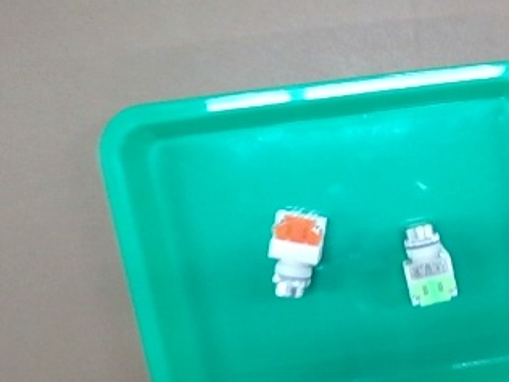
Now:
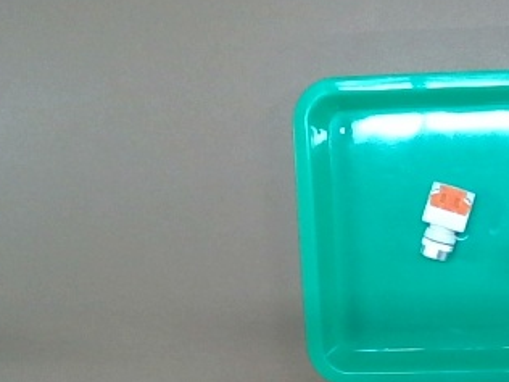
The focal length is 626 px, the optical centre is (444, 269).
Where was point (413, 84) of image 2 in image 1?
[241, 103]
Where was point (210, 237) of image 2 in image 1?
[22, 300]
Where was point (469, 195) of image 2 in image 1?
[319, 222]
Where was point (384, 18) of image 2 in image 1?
[194, 26]
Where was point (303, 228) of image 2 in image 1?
[130, 280]
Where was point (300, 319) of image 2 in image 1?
[147, 379]
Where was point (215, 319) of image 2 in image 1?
out of view
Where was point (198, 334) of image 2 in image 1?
out of view
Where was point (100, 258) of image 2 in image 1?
out of view
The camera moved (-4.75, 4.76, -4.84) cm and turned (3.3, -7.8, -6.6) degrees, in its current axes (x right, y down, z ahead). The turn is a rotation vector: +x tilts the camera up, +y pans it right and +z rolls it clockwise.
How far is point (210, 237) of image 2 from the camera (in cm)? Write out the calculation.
Match in image 1: (22, 300)
Lens distortion: too large to triangulate
Depth: about 56.2 cm
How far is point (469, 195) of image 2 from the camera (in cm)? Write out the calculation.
Match in image 1: (319, 222)
Lens distortion: small
Without the rotation = (319, 222) rotated by (-3.3, 7.8, 6.6) degrees = (410, 250)
Shift in x = 410 - 469 = -59 px
Pixels from centre = 410 - 444 = -34 px
Depth = (focal length * move right - pixels from centre * move ahead) / shift = (626 * (-4.75) - (-34) * (-4.84)) / (-59) = (-2973.5 - 164.56) / (-59) = -3138.06 / (-59) = 53.2 cm
